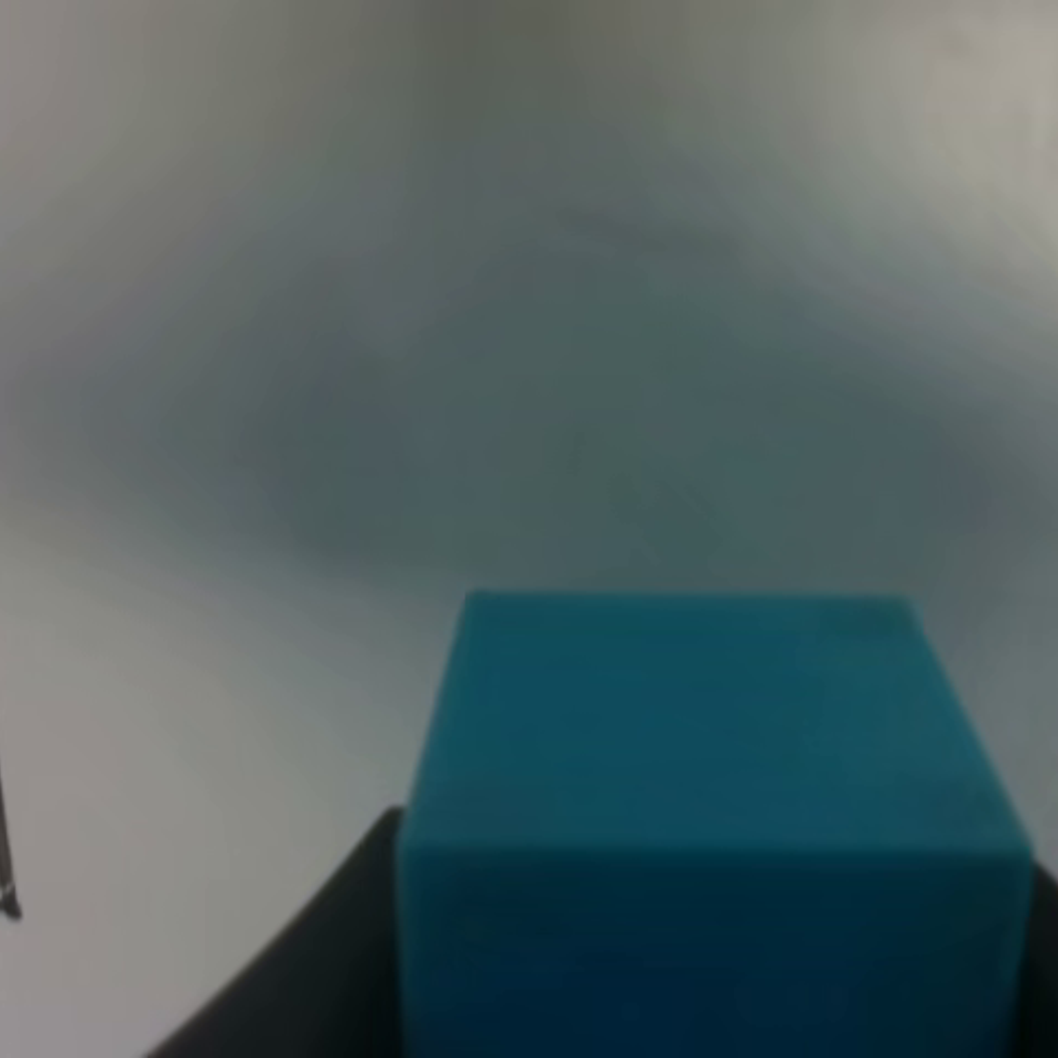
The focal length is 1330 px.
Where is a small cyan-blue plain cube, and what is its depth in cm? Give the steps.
Location: (713, 827)
Endpoints: (404, 826), (1019, 826)
Apparent span = 1019 - 404 = 615 px
True span: about 4.1 cm
Depth = focal length * true span / apparent span = 1330 * 4.1 / 615 = 8.9 cm
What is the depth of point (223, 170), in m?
0.141
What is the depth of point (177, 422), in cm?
15.2
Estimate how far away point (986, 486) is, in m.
0.149
